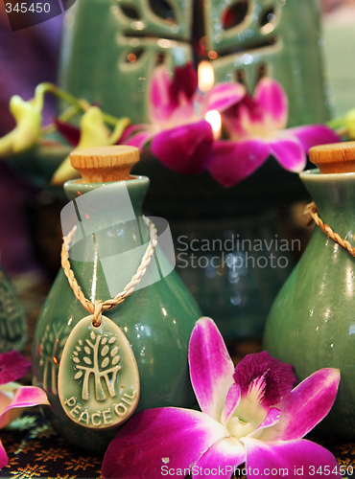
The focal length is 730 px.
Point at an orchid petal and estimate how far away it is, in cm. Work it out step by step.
Location: (209, 367)
Edge pixels: (204, 318), (216, 420)
Apparent span = √((216 - 204)² + (420 - 318)²) = 103 px
Actual span ≈ 3.5 cm
Distance from the camera = focal length × actual span / apparent span = 730 × 3.5 / 103 = 24.8 cm
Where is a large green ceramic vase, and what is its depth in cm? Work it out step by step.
Location: (133, 316)
Edge pixels: (105, 448), (116, 147)
Apparent span = √((116 - 105)² + (448 - 147)²) = 301 px
Actual span ≈ 10.1 cm
Distance from the camera = focal length × actual span / apparent span = 730 × 10.1 / 301 = 24.5 cm
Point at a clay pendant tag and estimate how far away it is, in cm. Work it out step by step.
Location: (98, 376)
Edge pixels: (91, 315), (102, 428)
Apparent span = √((102 - 91)² + (428 - 315)²) = 114 px
Actual span ≈ 3.7 cm
Distance from the camera = focal length × actual span / apparent span = 730 × 3.7 / 114 = 23.7 cm
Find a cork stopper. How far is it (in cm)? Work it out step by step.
Location: (105, 163)
Edge pixels: (73, 166), (138, 160)
Apparent span = √((138 - 73)² + (166 - 160)²) = 65 px
Actual span ≈ 2.2 cm
Distance from the camera = focal length × actual span / apparent span = 730 × 2.2 / 65 = 24.7 cm
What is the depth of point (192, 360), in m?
0.244
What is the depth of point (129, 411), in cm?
23.3
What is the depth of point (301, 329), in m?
0.249
